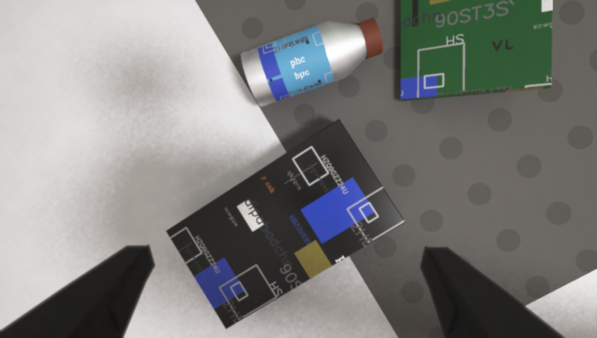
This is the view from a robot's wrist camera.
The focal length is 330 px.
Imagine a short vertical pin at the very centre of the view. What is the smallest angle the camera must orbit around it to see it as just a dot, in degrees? 6
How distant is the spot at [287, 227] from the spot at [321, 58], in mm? 140
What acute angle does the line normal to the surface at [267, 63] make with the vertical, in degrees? 3
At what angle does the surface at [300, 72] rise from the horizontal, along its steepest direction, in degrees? 33
